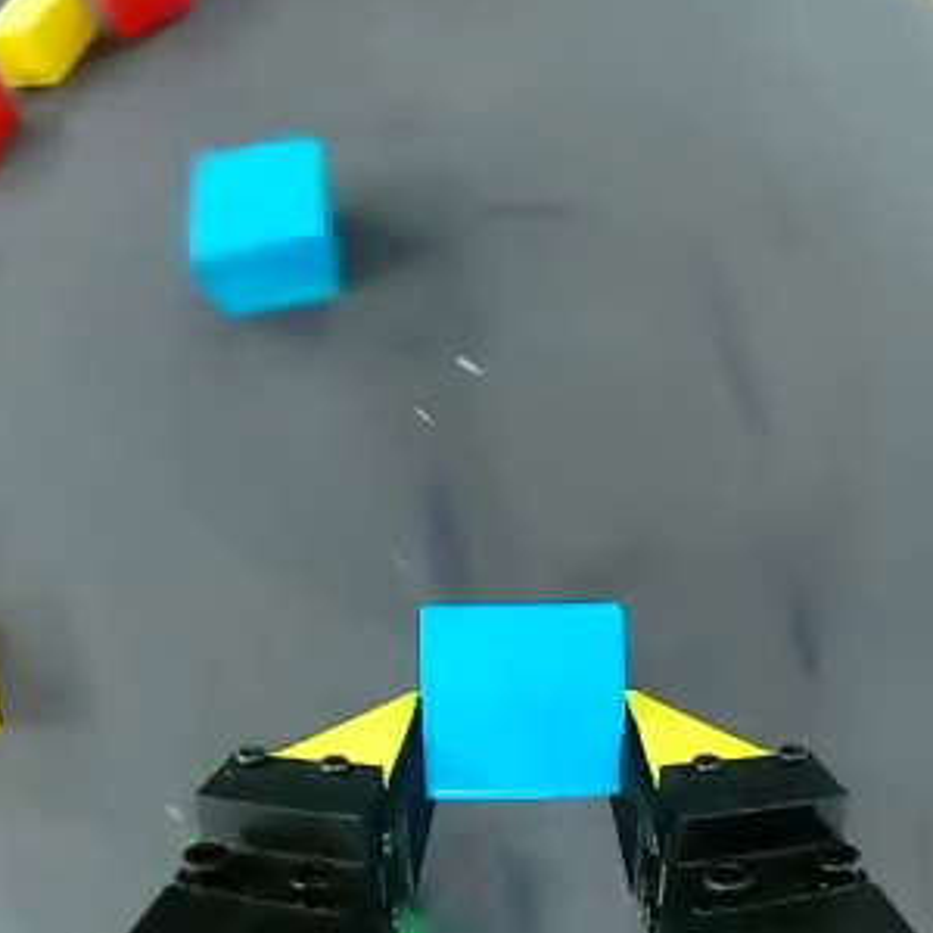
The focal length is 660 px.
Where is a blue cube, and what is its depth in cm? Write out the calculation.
Location: (520, 679)
Opposite edges: (424, 702), (623, 702)
Apparent size = 623 - 424 = 199 px
Actual size ≈ 3.0 cm
Depth = focal length · actual size / apparent size = 660 · 3.0 / 199 = 9.9 cm
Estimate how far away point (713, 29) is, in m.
0.205
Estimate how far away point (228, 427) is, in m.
0.145
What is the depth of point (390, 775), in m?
0.078
